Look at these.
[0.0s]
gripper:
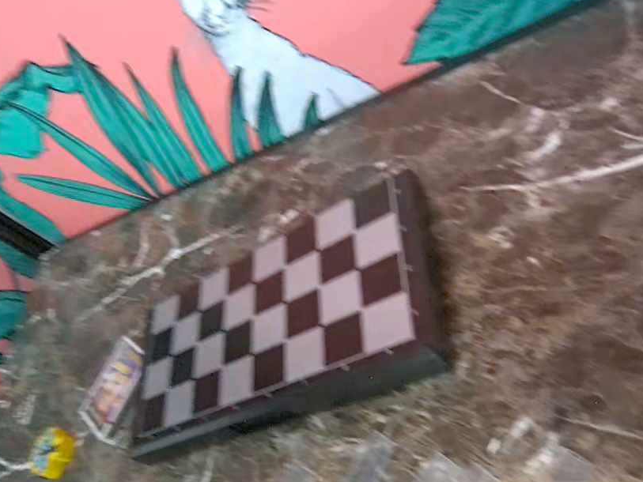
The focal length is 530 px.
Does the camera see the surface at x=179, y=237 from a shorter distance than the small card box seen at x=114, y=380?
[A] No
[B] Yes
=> [A]
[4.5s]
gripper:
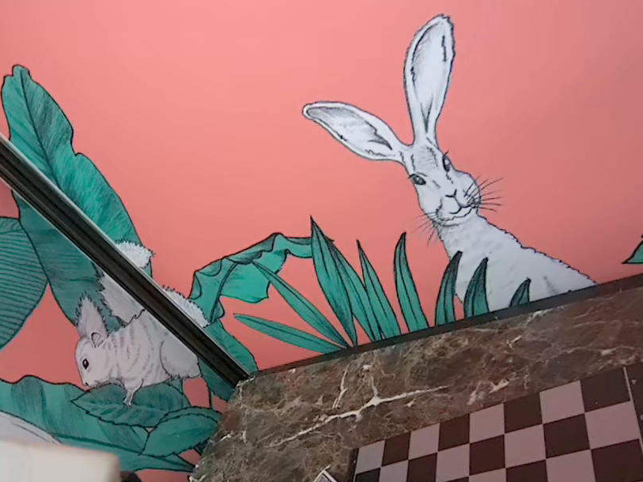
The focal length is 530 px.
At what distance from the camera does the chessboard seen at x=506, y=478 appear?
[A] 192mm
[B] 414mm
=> [B]
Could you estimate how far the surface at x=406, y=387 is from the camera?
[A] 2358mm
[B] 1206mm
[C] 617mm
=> [C]
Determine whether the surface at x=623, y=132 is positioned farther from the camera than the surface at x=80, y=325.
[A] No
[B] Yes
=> [A]
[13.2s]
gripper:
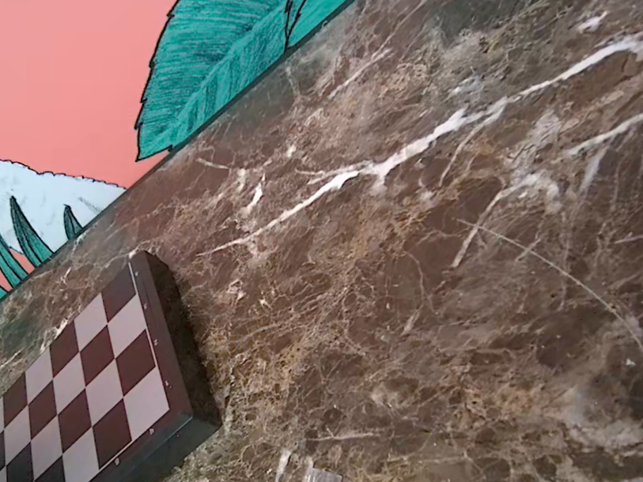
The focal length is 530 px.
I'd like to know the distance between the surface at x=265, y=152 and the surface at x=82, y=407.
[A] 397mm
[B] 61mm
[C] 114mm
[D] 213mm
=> [D]
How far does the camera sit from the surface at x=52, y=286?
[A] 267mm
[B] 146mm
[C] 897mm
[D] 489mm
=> [D]
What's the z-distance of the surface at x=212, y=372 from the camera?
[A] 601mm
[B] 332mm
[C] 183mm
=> [B]
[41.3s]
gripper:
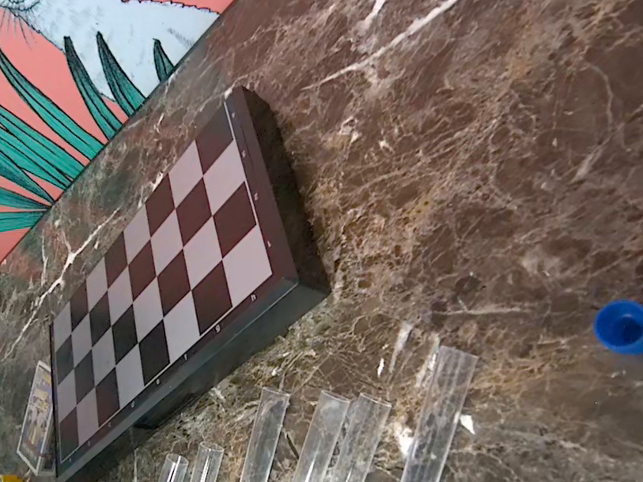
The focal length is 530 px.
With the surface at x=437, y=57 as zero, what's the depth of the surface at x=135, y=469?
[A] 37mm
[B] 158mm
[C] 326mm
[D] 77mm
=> [D]
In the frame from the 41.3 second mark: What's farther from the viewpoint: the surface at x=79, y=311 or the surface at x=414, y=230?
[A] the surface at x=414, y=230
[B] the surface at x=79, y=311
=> [B]
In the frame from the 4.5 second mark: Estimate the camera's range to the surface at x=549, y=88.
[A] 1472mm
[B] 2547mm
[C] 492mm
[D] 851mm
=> [C]
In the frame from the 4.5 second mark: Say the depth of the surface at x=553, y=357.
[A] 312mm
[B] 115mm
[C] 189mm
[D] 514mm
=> [D]
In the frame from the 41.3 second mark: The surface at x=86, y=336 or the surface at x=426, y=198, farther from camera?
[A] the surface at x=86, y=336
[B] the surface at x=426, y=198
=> [A]
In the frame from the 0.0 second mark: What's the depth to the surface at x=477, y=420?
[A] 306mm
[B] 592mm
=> [A]
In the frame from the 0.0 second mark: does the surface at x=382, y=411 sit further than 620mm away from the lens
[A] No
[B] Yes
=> [A]
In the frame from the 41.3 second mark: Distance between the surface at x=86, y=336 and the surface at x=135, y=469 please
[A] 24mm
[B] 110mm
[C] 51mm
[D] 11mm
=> [B]
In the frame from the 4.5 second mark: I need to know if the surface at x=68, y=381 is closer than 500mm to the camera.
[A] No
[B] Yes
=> [A]
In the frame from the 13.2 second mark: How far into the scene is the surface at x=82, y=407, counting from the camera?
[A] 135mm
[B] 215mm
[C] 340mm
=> [C]
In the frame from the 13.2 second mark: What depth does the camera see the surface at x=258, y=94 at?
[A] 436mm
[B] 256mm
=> [A]
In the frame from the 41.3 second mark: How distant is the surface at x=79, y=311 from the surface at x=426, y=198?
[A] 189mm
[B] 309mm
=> [B]
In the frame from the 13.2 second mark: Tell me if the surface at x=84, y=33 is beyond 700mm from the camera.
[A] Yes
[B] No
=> [B]
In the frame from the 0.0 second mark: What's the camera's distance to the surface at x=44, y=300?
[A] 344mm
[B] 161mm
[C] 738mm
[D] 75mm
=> [C]
